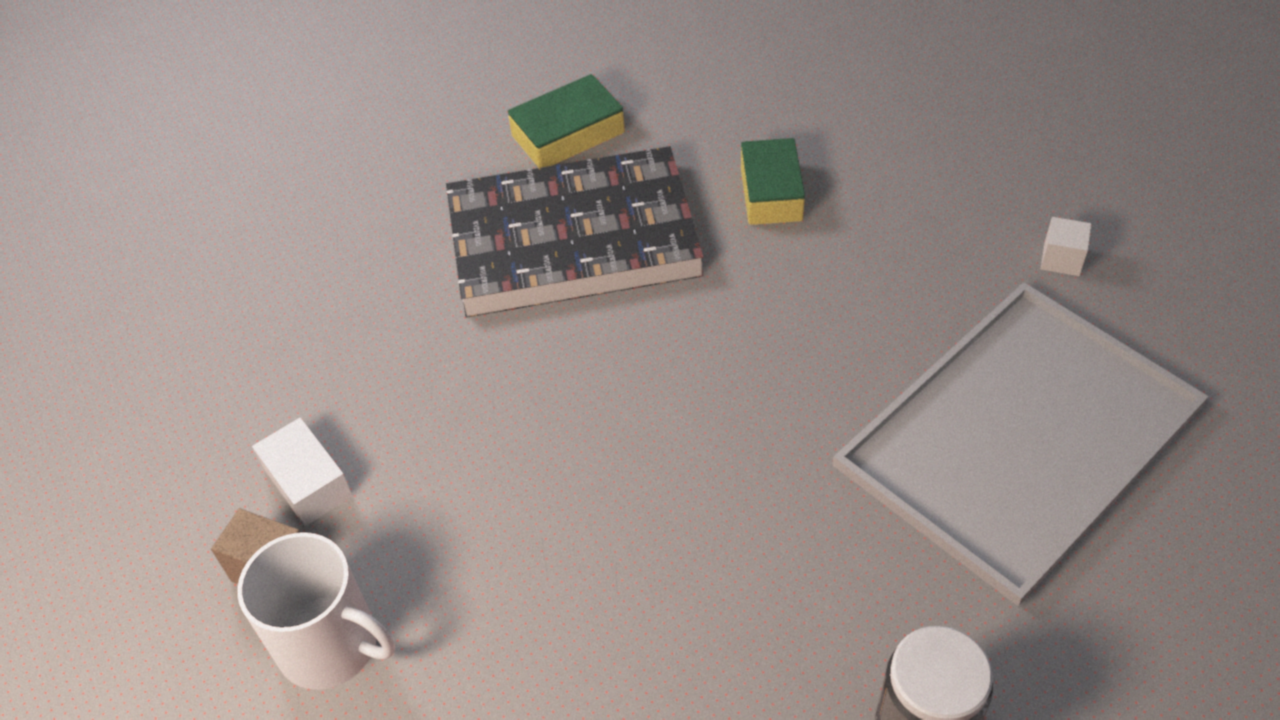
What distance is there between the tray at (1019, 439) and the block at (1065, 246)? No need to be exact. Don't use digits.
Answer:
Twenty-two centimetres
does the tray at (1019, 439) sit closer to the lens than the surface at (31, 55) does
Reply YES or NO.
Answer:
YES
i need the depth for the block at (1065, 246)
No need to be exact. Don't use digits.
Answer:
One hundred twenty-nine centimetres
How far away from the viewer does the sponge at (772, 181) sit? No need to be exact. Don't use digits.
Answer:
One hundred thirty-six centimetres
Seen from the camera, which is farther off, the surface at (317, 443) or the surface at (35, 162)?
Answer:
The surface at (35, 162)
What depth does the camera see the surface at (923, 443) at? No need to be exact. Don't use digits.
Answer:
One hundred nineteen centimetres
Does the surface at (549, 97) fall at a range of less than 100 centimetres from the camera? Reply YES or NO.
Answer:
NO
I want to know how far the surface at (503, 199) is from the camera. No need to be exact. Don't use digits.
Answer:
One hundred thirty-eight centimetres
